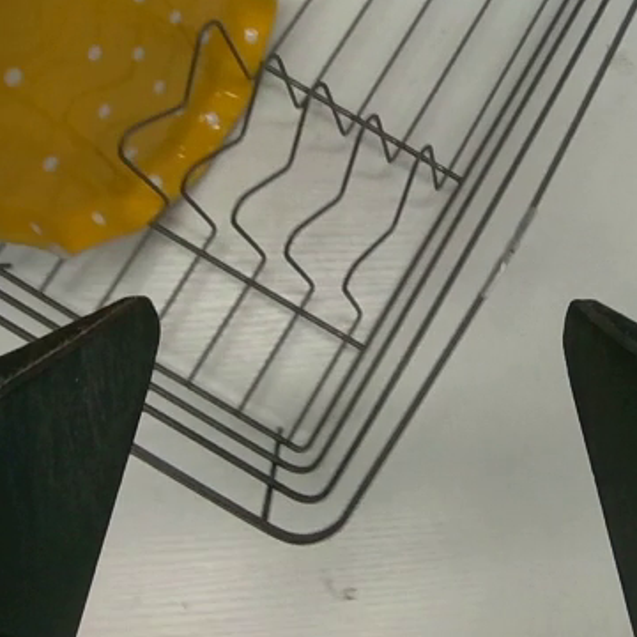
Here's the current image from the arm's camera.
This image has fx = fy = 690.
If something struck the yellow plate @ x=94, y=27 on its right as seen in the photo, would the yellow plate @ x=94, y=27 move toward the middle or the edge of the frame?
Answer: The edge
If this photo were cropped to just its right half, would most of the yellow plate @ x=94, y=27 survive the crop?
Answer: No
